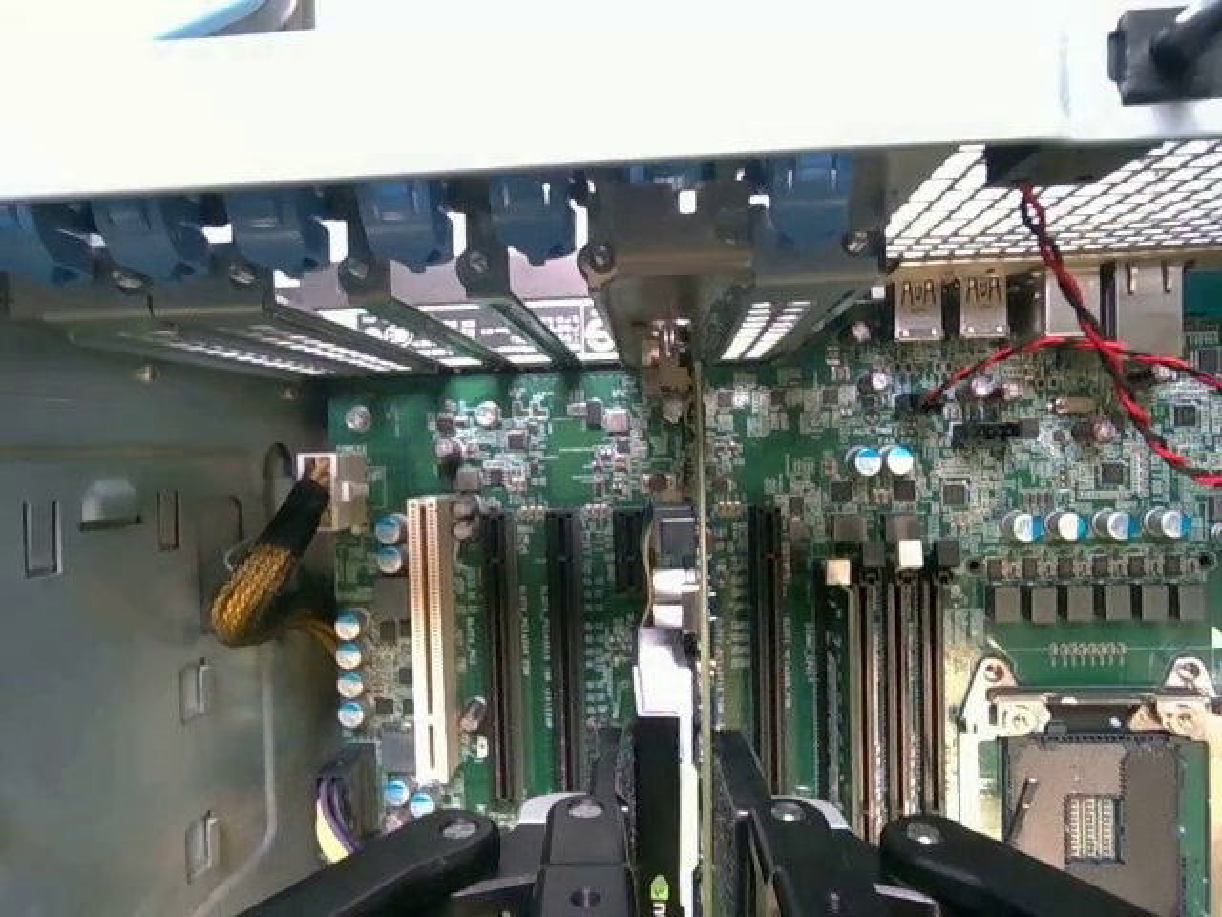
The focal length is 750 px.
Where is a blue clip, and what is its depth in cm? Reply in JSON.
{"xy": [281, 234], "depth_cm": 11.4}
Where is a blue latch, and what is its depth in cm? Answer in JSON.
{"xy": [155, 237], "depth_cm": 11.4}
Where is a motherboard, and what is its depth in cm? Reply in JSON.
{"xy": [965, 600], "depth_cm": 22.6}
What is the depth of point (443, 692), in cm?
22.6
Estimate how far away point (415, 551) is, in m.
0.226
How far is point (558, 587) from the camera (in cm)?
23.3
